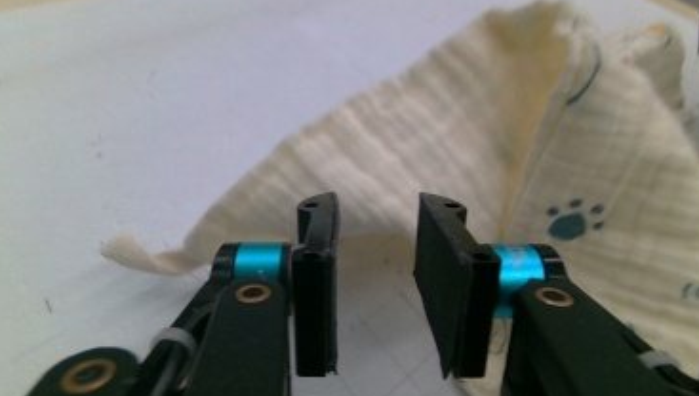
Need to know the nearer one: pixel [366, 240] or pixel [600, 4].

pixel [366, 240]

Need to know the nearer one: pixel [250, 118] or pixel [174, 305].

pixel [174, 305]

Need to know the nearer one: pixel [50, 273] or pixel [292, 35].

pixel [50, 273]

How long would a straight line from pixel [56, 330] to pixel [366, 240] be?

11.5 centimetres

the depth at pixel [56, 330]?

13.0 centimetres

